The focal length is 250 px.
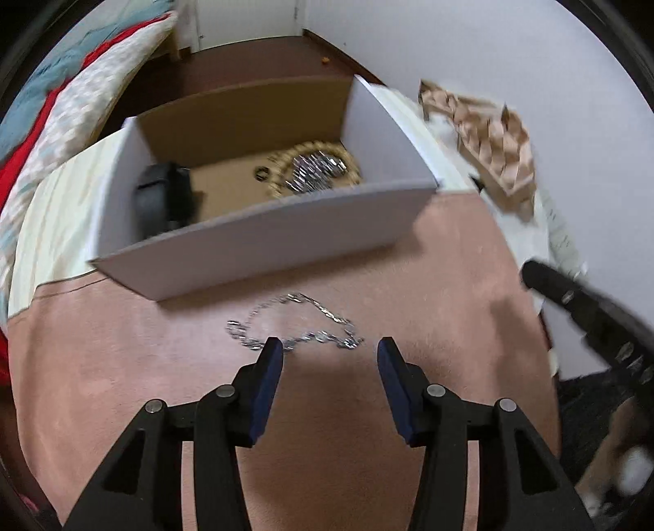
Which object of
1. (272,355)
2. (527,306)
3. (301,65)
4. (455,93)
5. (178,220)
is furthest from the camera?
(301,65)

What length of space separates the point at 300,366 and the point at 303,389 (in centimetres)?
1.4

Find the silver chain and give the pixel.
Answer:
(294, 326)

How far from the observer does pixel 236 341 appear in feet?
0.465

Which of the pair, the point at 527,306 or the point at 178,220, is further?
the point at 527,306

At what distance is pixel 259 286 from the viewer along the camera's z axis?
0.156 m

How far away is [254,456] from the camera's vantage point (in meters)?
0.117

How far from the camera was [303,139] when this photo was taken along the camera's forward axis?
19.9 centimetres

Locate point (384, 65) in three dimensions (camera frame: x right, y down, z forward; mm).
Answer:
(276, -1064, 902)

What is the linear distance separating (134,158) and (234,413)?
0.558 ft

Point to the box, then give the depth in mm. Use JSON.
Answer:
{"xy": [262, 242], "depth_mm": 119}

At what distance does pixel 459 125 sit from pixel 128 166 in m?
0.864

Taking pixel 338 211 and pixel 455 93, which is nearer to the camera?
pixel 338 211

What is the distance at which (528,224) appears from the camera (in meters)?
0.546

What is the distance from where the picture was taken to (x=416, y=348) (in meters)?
0.156

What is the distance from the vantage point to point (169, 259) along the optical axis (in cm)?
10.1

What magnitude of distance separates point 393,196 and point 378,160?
6.8cm

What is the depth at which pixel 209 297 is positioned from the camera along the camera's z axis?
0.148 metres

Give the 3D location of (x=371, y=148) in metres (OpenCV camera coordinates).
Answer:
(0.032, -0.096, 0.169)
